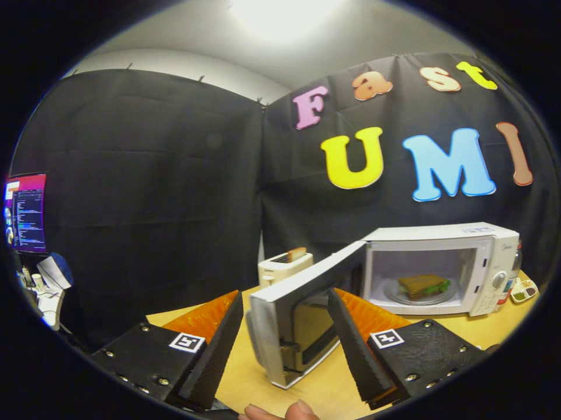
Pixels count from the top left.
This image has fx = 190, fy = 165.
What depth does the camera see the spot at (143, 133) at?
Roughly 678 mm
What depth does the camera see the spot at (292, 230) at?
Roughly 1010 mm
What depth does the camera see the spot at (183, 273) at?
Roughly 787 mm
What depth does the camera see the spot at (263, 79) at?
Roughly 1830 mm
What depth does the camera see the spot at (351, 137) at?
Roughly 785 mm
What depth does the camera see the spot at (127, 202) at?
Roughly 636 mm
